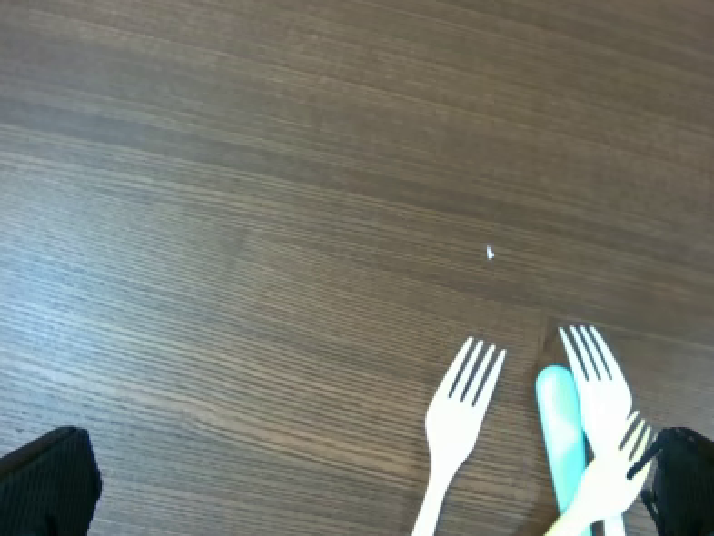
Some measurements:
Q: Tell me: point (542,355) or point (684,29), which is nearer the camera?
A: Point (542,355).
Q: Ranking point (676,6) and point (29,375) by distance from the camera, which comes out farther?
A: Point (676,6).
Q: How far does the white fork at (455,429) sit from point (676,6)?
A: Approx. 32 centimetres.
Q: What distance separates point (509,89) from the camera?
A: Approx. 35 centimetres.
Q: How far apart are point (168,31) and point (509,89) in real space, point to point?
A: Approx. 20 centimetres.
